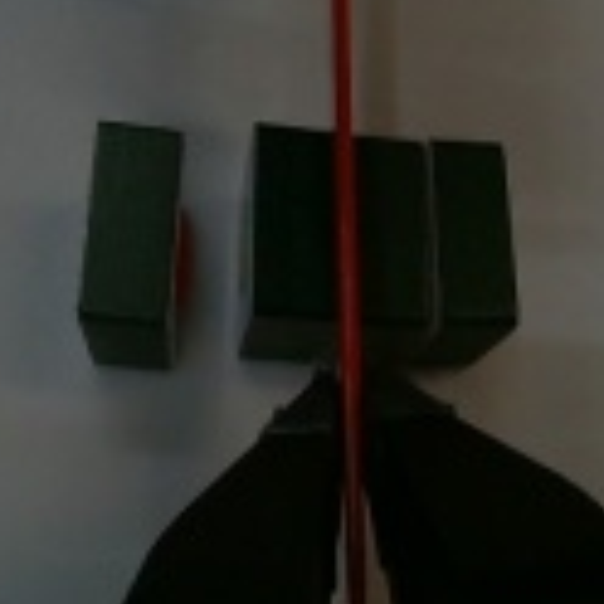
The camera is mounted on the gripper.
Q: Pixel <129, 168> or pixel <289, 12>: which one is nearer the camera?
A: pixel <129, 168>
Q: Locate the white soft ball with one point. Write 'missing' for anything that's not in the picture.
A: missing
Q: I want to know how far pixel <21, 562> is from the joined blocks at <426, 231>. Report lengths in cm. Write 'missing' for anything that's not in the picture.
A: 11.2cm
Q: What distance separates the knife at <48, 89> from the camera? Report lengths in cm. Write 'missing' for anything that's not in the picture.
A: missing
